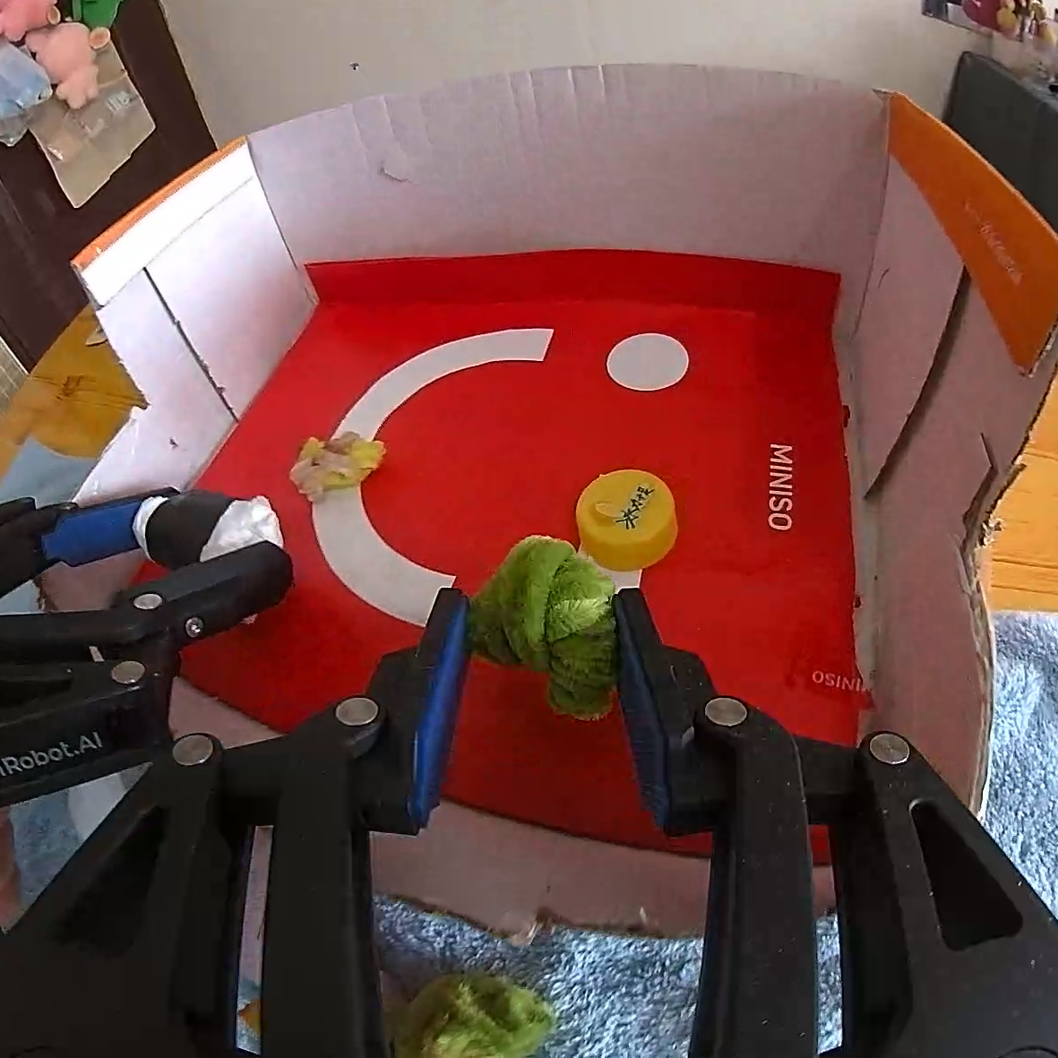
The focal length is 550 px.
Question: open gripper how much for the yellow bottle cap?
Answer: 2.9 cm, roughly.

Question: Tell me which of the box and the yellow bottle cap sits nearer to the lens.
Answer: Pretty sure it's the box.

Question: I'd like the distance from the camera to the green plush knot.
Answer: Its depth is about 10.6 cm.

